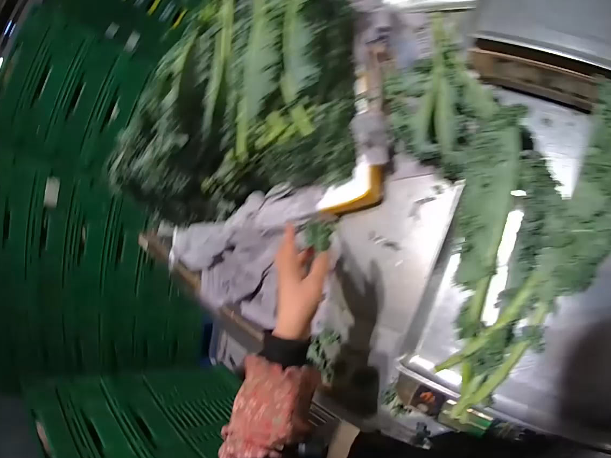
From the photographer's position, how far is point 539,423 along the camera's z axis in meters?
0.252

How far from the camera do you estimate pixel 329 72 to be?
46.7 cm

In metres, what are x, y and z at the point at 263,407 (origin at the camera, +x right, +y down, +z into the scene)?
(-0.057, 0.191, 0.323)

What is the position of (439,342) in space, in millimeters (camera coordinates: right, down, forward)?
(147, 133, 341)

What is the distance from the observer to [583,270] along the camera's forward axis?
0.213 meters

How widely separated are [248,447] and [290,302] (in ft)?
0.600

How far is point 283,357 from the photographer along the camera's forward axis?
1.158 ft

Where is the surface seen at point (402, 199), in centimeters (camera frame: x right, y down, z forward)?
(15.2, -4.7, 50.6)

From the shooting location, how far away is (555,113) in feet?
1.187

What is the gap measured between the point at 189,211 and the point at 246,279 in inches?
7.83

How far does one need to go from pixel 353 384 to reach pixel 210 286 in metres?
0.430

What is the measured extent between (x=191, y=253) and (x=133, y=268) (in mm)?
906

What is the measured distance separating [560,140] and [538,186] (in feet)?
0.623

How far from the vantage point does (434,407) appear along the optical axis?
1.275 ft

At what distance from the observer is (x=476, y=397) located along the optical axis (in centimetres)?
27.9

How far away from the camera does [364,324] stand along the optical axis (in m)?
0.527

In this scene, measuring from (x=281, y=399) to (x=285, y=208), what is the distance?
13.49 inches

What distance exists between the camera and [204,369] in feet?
6.356
